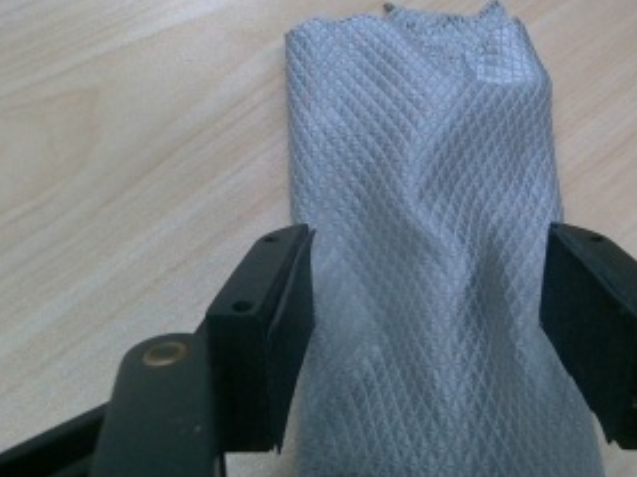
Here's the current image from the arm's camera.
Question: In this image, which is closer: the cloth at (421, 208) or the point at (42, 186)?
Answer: The cloth at (421, 208).

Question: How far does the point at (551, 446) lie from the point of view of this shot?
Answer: ~87 millimetres.

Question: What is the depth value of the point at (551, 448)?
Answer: ~87 millimetres.

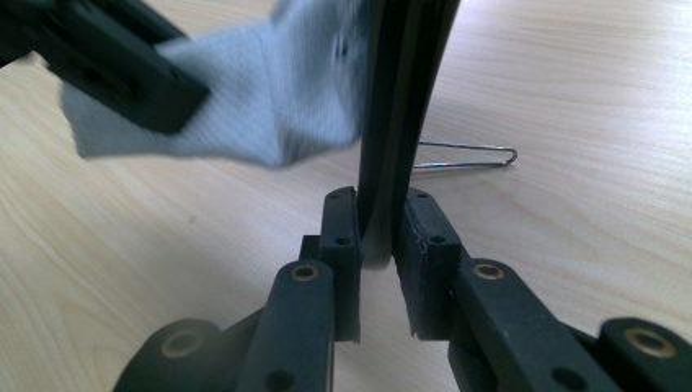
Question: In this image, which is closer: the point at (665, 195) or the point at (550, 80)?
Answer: The point at (665, 195).

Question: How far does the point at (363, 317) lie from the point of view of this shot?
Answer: ~167 millimetres.

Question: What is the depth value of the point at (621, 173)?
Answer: ~191 millimetres.

